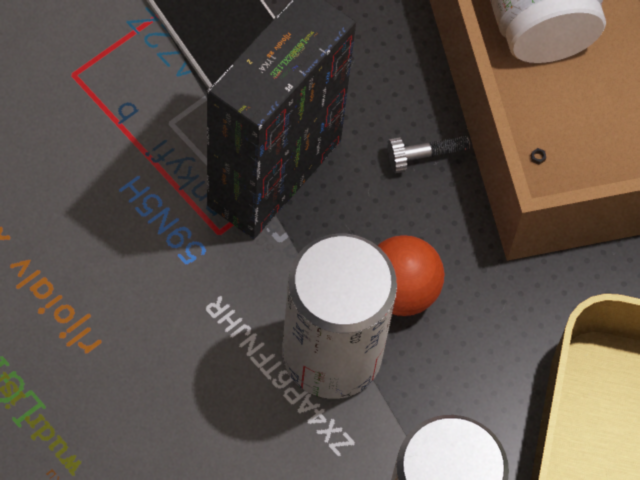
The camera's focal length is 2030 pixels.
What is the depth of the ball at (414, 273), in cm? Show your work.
Physical span ~ 5.0 cm
Opposite edges: (406, 236), (422, 310)
Span in pixels = sqrt((422 - 406)**2 + (310 - 236)**2) = 76 px
Depth = focal length * physical span / span in pixels = 2030 * 5.0 / 76 = 133.6 cm
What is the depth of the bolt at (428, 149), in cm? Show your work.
Physical span ~ 5.7 cm
Opposite edges: (389, 157), (469, 141)
Span in pixels = sqrt((469 - 389)**2 + (157 - 141)**2) = 82 px
Depth = focal length * physical span / span in pixels = 2030 * 5.7 / 82 = 141.1 cm
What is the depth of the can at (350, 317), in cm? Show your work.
Physical span ~ 6.4 cm
Opposite edges: (286, 311), (389, 321)
Span in pixels = sqrt((389 - 286)**2 + (321 - 311)**2) = 103 px
Depth = focal length * physical span / span in pixels = 2030 * 6.4 / 103 = 126.1 cm
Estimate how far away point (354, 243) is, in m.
1.24
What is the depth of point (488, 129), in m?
1.35
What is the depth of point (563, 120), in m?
1.42
